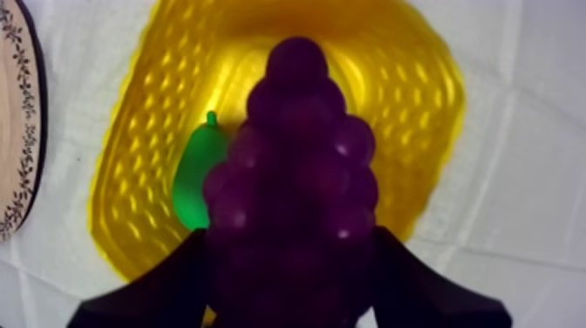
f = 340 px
**Question:** Distance of the point at <541, 132> from the lens? Use a full sentence.
**Answer:** The z-distance from the camera to the point at <541, 132> is 0.282m.

**Question:** Find a yellow basket. Give the pixel, then the depth in meters.
**Answer:** <419, 113>, 0.209m

**Question:** The point at <159, 194> or the point at <449, 185>: which one is farther away from the camera? Use a full sentence.
**Answer:** Of the pair the point at <159, 194> and the point at <449, 185>, the one farther out is the point at <449, 185>.

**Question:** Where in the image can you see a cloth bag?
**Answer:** There isn't a cloth bag in this view.

